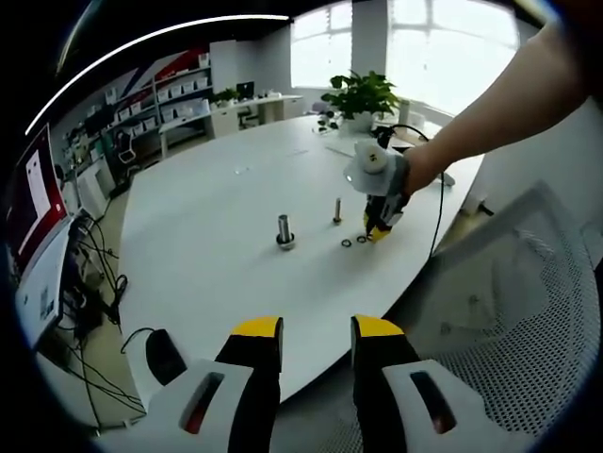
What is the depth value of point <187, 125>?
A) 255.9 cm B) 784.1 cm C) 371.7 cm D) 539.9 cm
C)
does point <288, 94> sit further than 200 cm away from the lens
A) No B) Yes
B)
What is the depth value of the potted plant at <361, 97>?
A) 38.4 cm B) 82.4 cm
B)
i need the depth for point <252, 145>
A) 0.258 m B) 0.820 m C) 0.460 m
B)
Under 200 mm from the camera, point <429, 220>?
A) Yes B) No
B)
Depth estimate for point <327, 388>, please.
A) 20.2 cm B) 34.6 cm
A)
